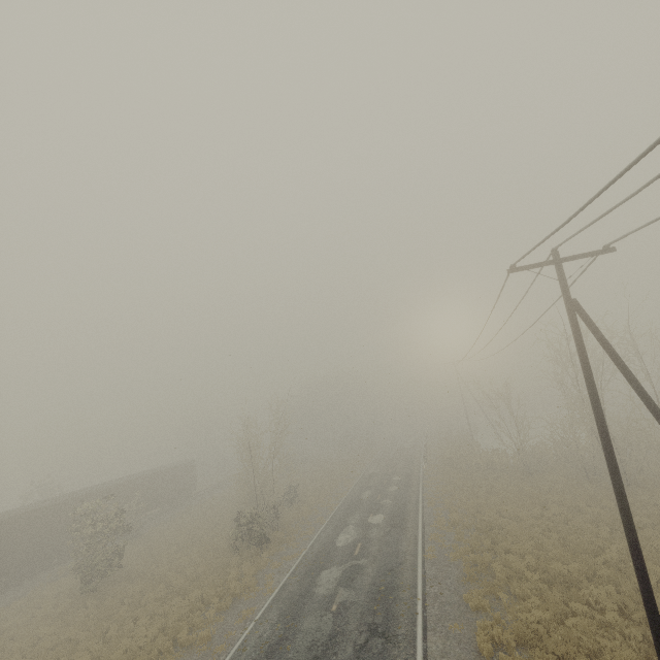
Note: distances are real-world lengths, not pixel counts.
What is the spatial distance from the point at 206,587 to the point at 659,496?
85.8ft

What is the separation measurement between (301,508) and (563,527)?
2001 cm

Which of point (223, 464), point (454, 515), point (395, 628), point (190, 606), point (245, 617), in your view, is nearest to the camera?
point (395, 628)

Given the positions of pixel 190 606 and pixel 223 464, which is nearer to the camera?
pixel 190 606

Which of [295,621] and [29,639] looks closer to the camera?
[295,621]

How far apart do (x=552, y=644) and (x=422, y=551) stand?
8566 millimetres

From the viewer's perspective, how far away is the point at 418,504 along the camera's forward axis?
25.8 metres

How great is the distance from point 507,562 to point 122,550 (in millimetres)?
22570

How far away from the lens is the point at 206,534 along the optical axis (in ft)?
94.4

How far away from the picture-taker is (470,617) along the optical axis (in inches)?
498

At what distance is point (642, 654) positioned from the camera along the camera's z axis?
9.90 m

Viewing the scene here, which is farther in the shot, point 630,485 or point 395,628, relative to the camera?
point 630,485

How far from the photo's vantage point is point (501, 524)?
19.6 meters

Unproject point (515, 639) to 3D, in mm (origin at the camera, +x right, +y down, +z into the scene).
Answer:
(6205, 10388, 11062)

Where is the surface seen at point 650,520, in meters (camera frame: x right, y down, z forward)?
(16.16, 9.60, 16.66)

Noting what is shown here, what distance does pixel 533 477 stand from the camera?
1083 inches

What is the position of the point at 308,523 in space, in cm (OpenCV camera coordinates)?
(-169, 1545, 2638)

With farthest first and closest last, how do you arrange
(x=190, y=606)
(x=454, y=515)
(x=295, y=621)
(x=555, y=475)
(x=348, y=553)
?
(x=555, y=475)
(x=454, y=515)
(x=348, y=553)
(x=190, y=606)
(x=295, y=621)

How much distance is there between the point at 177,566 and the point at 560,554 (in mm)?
22700
